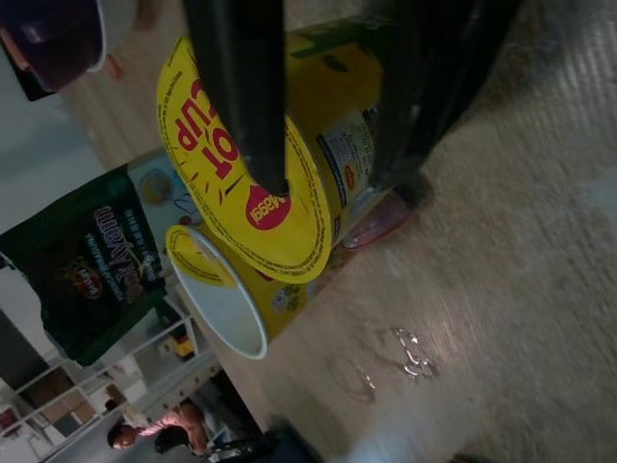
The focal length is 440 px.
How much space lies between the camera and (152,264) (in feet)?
1.144

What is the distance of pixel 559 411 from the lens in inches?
9.13

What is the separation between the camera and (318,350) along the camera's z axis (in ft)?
1.353

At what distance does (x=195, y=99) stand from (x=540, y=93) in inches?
4.76

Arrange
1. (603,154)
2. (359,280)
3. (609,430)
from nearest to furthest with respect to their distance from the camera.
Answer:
(603,154) < (609,430) < (359,280)

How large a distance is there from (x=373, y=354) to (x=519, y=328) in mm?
140

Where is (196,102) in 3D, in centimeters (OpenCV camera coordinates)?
(-3.7, -4.3, 14.8)

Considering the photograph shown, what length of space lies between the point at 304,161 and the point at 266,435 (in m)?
0.631

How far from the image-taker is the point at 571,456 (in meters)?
0.245

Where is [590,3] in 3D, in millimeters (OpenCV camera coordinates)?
(85, -69, 137)

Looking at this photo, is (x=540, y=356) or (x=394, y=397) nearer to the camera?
(x=540, y=356)

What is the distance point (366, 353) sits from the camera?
1.141ft

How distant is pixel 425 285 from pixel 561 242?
8.6 centimetres

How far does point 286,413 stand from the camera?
22.29 inches

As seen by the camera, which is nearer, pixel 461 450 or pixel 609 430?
pixel 609 430

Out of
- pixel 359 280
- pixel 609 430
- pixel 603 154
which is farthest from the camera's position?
pixel 359 280

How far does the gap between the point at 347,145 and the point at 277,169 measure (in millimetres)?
40

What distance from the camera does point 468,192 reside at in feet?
0.666

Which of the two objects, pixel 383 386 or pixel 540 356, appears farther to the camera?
pixel 383 386

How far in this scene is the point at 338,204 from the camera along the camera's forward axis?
0.136 meters

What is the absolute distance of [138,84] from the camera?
1.284ft

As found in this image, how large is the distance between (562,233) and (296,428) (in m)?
0.478

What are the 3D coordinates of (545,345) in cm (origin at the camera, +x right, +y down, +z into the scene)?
(11.4, 5.5, 21.5)
